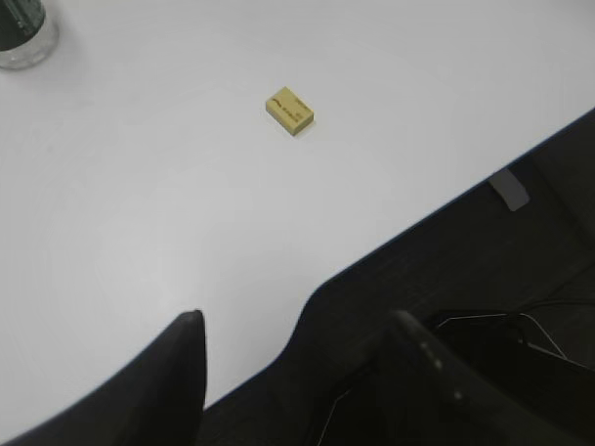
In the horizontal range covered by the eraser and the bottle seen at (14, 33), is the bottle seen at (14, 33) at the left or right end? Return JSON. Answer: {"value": "left"}
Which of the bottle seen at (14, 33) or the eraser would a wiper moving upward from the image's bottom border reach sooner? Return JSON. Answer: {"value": "the eraser"}
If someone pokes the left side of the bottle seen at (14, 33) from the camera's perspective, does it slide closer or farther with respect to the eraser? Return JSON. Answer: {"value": "closer"}
